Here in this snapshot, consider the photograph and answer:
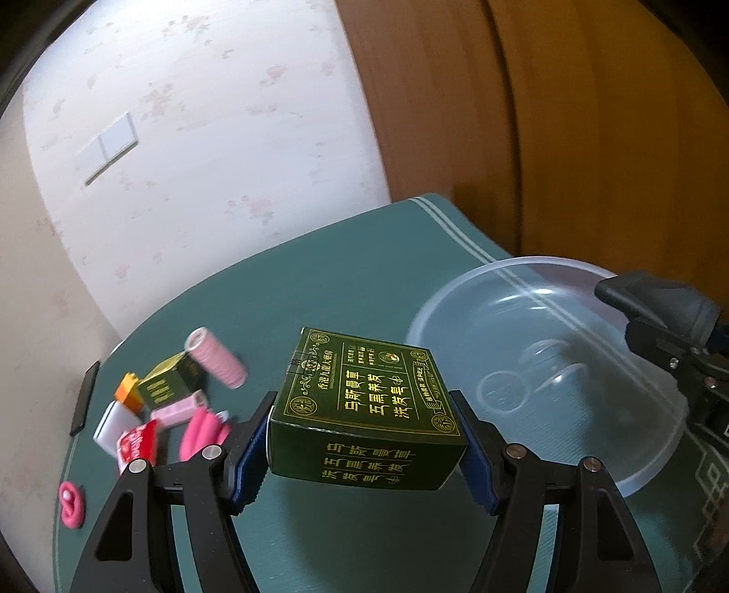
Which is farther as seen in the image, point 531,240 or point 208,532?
point 531,240

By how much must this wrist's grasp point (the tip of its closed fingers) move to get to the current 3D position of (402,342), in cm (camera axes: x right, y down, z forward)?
(3.2, -1.5, 12.0)

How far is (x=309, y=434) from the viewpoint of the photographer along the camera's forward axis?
78 millimetres

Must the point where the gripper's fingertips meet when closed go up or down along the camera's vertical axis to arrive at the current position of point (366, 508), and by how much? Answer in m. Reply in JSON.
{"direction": "down", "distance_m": 0.086}

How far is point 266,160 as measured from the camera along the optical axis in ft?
1.691

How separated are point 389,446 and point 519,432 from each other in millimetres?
128

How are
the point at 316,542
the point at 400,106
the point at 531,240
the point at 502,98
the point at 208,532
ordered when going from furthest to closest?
1. the point at 400,106
2. the point at 531,240
3. the point at 502,98
4. the point at 316,542
5. the point at 208,532

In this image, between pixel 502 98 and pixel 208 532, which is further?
pixel 502 98

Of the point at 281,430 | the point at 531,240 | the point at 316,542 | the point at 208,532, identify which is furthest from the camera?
the point at 531,240

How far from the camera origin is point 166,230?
499 millimetres

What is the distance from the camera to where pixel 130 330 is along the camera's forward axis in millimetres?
569

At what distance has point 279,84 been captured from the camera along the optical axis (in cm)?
42.4

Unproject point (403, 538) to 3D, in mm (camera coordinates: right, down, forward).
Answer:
(22, 131, 132)

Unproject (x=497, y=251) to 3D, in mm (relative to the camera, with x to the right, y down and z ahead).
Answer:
(161, -85, 315)

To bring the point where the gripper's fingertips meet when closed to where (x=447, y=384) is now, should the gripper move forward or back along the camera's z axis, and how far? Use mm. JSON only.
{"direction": "forward", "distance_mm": 70}

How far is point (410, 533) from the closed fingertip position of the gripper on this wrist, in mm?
98

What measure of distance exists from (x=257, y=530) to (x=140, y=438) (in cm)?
15.6

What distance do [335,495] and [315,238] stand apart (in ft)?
1.062

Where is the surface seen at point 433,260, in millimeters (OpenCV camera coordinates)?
(79, -71, 321)

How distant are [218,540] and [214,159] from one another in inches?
25.54

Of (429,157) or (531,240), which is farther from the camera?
(429,157)

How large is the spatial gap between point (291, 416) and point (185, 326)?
13.56 inches

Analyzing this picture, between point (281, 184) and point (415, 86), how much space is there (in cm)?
36.0

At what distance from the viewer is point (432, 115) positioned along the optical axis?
0.341 meters

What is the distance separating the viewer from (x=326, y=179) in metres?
0.589

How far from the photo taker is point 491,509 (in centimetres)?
6.1

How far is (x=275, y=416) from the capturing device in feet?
0.261
